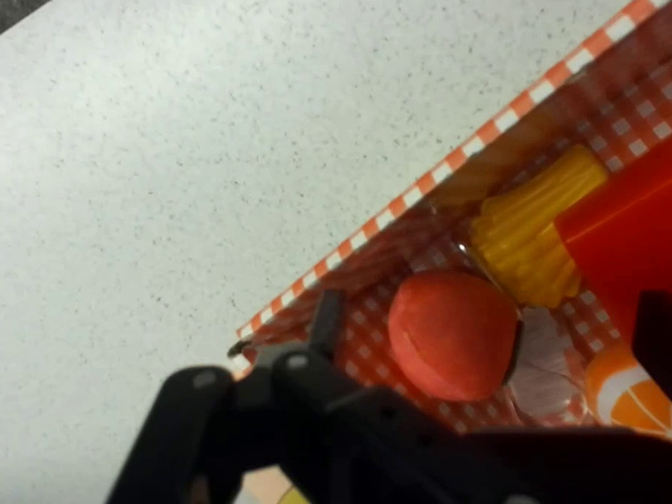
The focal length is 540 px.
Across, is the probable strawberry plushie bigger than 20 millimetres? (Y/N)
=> Y
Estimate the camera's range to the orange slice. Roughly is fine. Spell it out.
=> Two hundred three millimetres
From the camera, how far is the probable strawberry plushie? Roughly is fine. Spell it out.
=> One hundred ninety-one millimetres
